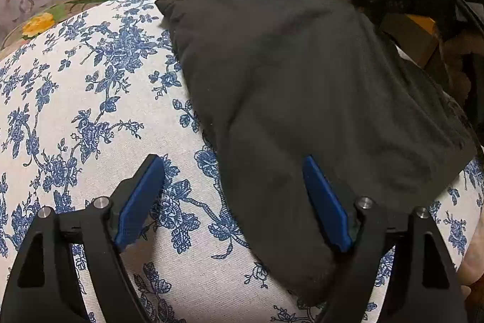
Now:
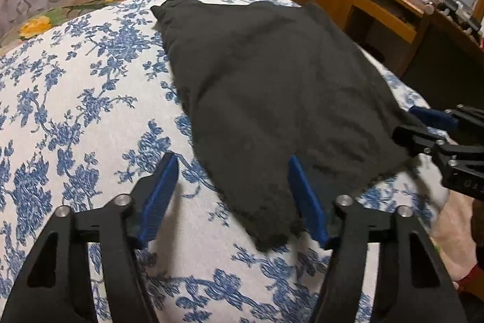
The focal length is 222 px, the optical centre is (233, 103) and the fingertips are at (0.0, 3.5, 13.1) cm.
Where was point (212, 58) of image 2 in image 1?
[233, 65]
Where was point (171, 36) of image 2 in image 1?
[181, 38]
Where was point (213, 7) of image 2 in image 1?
out of view
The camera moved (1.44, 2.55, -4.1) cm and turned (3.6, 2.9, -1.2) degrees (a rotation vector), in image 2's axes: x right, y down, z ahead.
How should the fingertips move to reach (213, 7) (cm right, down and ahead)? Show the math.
Match in image 1: out of view, so can't triangulate
Depth by eye ≈ 26.3 cm
Right of the camera ≈ -2.5 cm
Down from the camera ≈ -12.3 cm
From the fingertips = (right, down, depth) − fingertips = (-2.5, -12.3, 26.3) − (0.0, 3.5, 13.1) = (-2.5, -15.8, 13.2) cm
Would closing now pinch that exact spot? no
